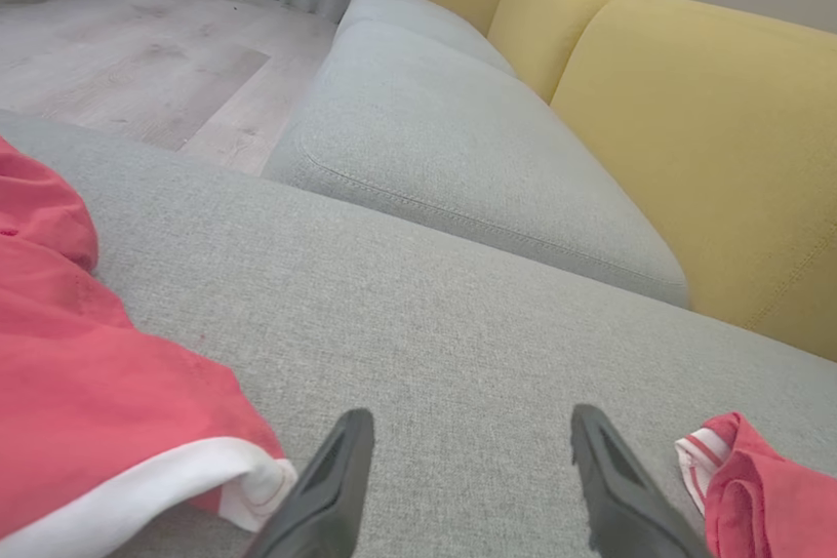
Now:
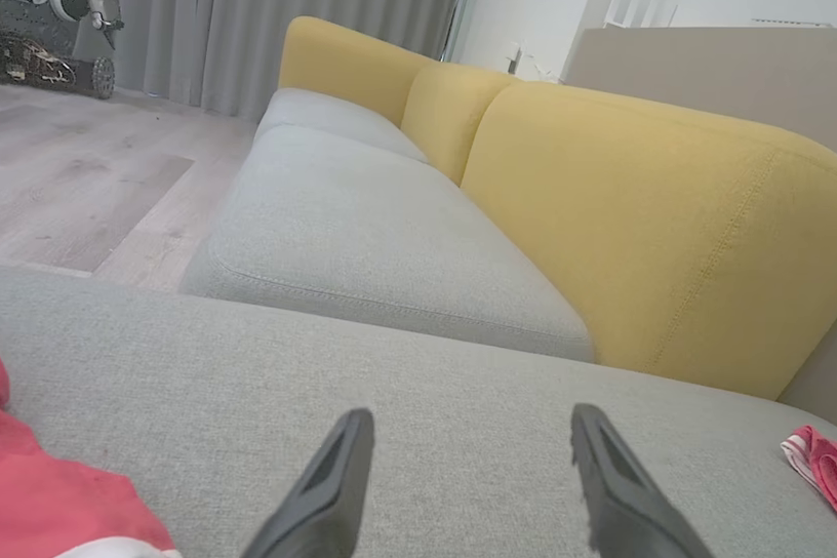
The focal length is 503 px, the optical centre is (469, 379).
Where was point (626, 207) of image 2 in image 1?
[751, 142]
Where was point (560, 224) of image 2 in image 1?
[665, 156]
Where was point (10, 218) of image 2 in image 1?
[88, 98]
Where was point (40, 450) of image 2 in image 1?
[131, 326]
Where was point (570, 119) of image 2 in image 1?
[694, 36]
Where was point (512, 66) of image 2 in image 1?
out of view
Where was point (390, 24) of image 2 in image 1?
out of view
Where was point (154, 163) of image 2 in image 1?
[230, 55]
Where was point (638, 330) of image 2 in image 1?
[744, 284]
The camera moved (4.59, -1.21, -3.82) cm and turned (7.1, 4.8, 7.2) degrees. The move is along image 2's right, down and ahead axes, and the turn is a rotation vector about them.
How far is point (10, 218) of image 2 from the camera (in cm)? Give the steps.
Match in image 1: (88, 98)
Lens distortion: too large to triangulate
Depth by eye ≈ 117.6 cm
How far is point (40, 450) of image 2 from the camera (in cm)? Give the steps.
Match in image 1: (131, 326)
Lens distortion: too large to triangulate
Depth by eye ≈ 22.4 cm
